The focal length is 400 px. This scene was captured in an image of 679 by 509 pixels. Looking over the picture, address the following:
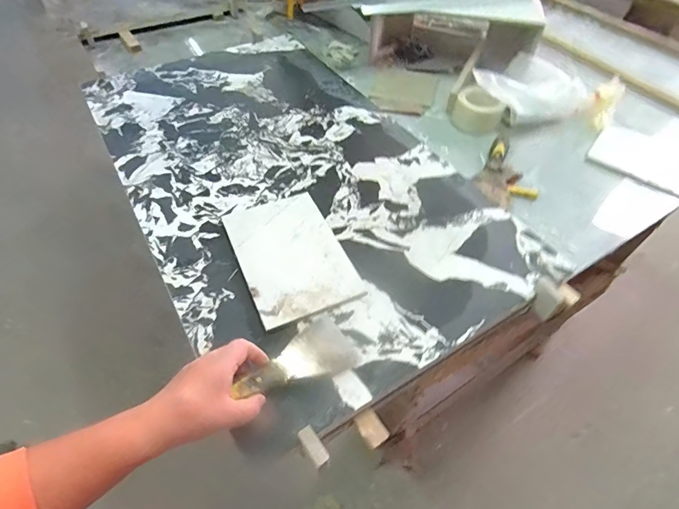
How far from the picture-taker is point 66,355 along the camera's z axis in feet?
7.169

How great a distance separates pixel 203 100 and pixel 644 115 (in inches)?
39.74

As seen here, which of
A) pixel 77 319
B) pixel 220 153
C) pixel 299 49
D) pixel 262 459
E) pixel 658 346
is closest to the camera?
pixel 262 459

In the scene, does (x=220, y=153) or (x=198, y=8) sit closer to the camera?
(x=220, y=153)

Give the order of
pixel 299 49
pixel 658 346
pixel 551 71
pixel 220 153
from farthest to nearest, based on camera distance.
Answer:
pixel 658 346
pixel 299 49
pixel 551 71
pixel 220 153

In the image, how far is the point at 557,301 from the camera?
1.826 ft

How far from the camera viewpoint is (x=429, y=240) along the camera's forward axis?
0.645 m

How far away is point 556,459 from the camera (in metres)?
1.262

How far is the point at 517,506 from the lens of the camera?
1.209 meters

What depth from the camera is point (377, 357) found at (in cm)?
51.7

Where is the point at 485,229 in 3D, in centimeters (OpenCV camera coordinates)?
(23.6, -4.0, 65.5)

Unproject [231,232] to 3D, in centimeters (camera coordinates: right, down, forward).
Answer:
(-17.2, -3.6, 64.2)

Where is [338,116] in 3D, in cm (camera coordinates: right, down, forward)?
(-0.2, -29.1, 85.2)

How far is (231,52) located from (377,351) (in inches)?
34.48

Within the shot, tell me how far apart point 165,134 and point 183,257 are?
33.9cm

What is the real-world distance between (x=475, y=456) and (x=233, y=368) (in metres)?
1.187

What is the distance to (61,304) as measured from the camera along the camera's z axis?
6.974 ft

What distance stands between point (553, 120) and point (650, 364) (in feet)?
3.345

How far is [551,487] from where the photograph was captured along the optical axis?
4.020 feet

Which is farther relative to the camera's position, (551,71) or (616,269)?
(616,269)

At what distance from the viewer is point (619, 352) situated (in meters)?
1.399

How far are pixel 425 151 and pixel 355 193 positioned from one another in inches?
7.24

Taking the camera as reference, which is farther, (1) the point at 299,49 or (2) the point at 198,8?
(2) the point at 198,8
